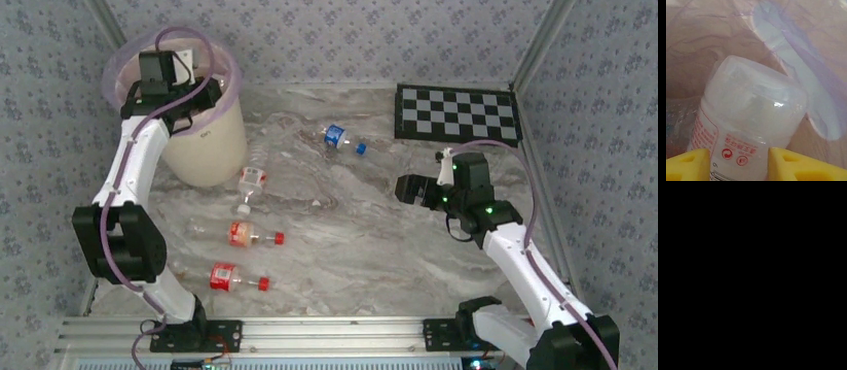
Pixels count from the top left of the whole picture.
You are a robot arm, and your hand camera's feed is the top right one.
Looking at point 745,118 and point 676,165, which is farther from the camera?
point 745,118

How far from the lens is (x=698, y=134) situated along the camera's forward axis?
0.387 ft

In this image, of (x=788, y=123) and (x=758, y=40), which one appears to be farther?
(x=758, y=40)

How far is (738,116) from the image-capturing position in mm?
106

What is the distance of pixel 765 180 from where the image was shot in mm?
126

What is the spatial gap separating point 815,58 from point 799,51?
11 mm

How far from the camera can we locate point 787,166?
74 millimetres

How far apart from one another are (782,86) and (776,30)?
1.87 inches

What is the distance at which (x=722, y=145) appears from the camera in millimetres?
109

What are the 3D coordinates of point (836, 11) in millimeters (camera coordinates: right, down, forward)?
(40, -40, 111)

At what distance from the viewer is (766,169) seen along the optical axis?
0.381 feet

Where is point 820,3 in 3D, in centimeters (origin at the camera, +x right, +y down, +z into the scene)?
(3.3, -4.6, 11.5)

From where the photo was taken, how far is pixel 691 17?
0.165 metres

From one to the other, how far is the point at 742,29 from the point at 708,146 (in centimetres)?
8.3

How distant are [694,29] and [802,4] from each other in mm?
91

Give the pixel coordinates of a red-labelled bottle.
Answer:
(748,111)

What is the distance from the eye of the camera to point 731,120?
10.7 centimetres
